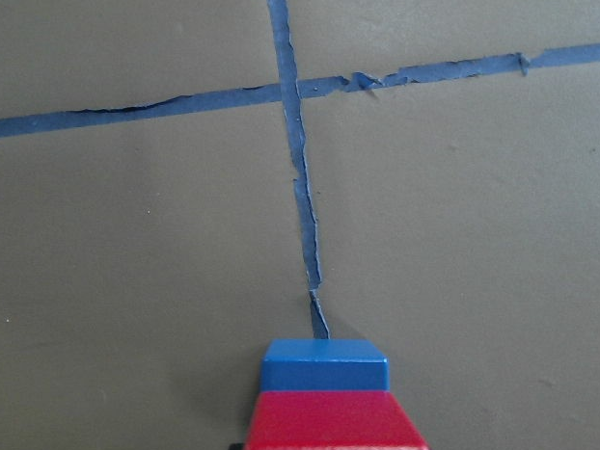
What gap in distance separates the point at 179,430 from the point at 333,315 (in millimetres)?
95

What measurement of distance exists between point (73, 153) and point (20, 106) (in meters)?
0.040

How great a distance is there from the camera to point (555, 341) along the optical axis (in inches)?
8.96

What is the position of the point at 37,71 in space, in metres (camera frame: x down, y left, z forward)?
(-0.083, 0.142, 0.241)

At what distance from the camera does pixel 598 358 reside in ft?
0.743

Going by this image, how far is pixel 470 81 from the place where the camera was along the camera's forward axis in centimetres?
24.2

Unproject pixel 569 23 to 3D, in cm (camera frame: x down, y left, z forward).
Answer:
(-11.1, -14.8, 24.6)

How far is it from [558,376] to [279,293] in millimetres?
146

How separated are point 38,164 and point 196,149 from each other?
83 mm

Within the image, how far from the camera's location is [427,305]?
0.229 m

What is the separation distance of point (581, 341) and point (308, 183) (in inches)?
6.32

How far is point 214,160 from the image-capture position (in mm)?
236

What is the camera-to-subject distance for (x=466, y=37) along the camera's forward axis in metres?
0.245

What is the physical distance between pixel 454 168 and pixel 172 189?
0.149 metres

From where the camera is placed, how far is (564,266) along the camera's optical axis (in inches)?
9.13

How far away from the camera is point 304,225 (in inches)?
9.17

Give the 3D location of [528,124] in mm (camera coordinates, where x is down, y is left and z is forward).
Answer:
(-54, -122, 240)

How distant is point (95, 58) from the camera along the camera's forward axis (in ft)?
0.793
